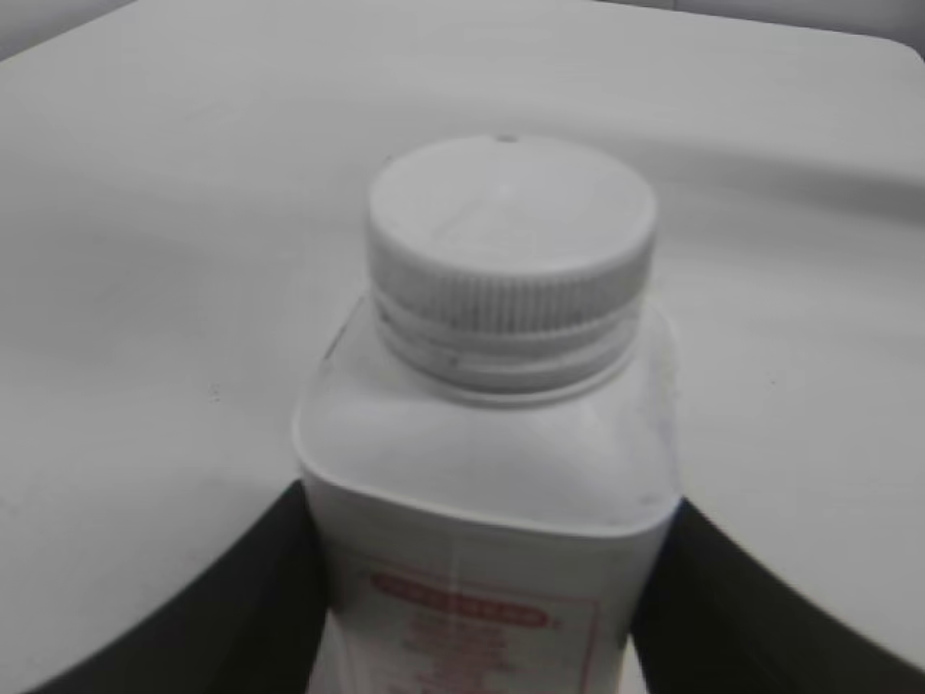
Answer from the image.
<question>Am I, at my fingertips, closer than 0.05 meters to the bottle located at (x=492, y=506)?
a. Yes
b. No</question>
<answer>a</answer>
